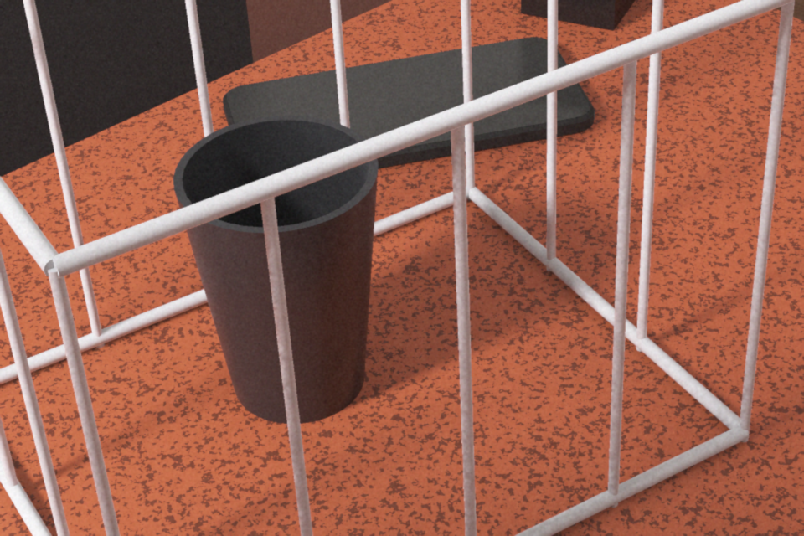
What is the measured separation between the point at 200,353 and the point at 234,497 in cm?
7.8

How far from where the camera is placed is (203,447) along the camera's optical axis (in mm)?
597

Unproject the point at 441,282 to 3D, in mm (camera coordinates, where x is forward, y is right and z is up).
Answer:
(663, 15, -6)

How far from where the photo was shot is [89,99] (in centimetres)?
119.1

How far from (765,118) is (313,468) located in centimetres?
27.9

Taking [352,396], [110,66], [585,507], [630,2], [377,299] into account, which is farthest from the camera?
[110,66]

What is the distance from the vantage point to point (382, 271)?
0.670 metres

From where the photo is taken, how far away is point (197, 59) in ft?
1.961

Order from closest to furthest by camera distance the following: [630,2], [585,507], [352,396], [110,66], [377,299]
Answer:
[585,507] < [352,396] < [377,299] < [630,2] < [110,66]

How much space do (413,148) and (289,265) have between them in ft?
0.608

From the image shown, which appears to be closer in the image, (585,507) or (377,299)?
(585,507)

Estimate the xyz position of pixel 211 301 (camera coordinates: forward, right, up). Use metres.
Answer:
(0.580, -0.065, -0.011)

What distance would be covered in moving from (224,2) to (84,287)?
2.094ft

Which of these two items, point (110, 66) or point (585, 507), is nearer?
point (585, 507)

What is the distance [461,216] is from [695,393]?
0.177 m

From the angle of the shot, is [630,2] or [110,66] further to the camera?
[110,66]

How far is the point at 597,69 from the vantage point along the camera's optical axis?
453mm

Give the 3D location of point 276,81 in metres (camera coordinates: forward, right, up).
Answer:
(0.770, -0.056, 0.084)

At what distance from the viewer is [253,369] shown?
0.589 meters

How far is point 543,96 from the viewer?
2.459 ft

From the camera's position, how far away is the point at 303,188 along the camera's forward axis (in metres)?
0.604

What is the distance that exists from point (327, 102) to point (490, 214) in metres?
0.107

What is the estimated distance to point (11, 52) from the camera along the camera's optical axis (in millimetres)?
1132
